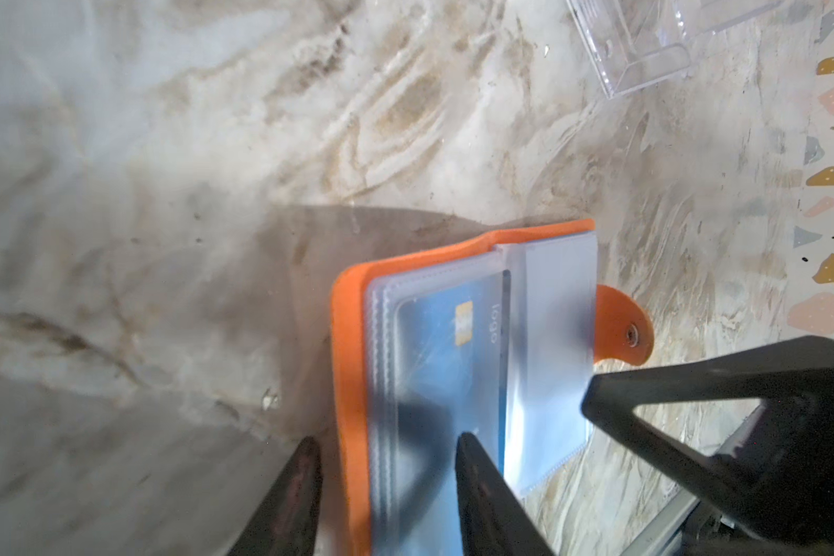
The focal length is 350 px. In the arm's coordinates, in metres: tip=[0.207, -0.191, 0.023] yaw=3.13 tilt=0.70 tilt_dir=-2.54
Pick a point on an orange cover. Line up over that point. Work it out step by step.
Orange cover: pixel (623, 329)
Going straight down, the gripper lands at: (385, 462)
Gap right in the picture ~ 0.126 m
Gap up in the picture ~ 0.014 m
Picture right, in the arm's axes = (cos(yaw), sin(yaw)) = (cos(3.13), sin(3.13)) = (-1.000, 0.012)
Picture up, in the arm's axes = (-sin(yaw), cos(yaw)) = (-0.012, -1.000)
Move = gap right * picture right + gap up * picture up = 0.126 * (-1.000, 0.012) + 0.014 * (-0.012, -1.000) = (-0.126, -0.012) m
Target = tip + move = (0.207, -0.191) + (-0.126, -0.012) = (0.081, -0.203) m
Length of the move = sqrt((-0.126)**2 + (-0.012)**2) = 0.127 m
Lined up already (within 0.02 m)? 0.127 >= 0.02, so no
